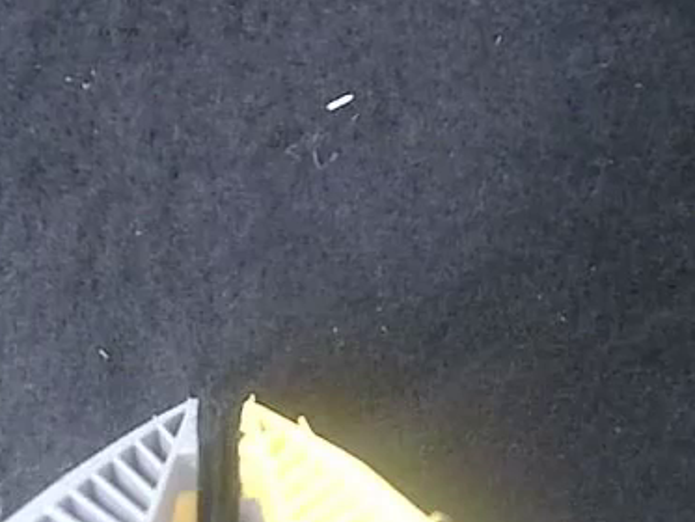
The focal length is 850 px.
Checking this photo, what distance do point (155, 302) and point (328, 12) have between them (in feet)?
0.179

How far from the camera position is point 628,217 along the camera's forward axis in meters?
0.136

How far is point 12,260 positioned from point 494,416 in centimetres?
8.1

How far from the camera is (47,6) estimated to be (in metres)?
0.138

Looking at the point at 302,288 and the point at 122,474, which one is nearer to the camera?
the point at 122,474

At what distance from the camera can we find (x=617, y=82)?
5.43 inches

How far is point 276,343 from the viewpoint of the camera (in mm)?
134

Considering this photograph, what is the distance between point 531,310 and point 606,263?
0.013 metres

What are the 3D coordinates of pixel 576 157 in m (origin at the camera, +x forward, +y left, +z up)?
(0.137, -0.036, 0.016)

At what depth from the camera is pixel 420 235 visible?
13.6 centimetres

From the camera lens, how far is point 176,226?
0.136 metres

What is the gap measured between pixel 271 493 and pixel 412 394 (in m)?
0.036

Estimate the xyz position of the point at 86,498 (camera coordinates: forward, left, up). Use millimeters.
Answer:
(100, 31, -29)

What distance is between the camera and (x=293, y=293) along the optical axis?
0.442 ft

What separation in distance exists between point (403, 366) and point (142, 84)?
62 millimetres

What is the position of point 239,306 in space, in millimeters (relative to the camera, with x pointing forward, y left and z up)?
(135, 17, -7)

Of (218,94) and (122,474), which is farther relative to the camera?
(218,94)

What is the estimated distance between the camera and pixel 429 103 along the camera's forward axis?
0.137 m

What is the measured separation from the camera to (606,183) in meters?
0.137

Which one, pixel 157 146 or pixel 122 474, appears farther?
pixel 157 146

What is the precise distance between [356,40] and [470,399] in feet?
0.197
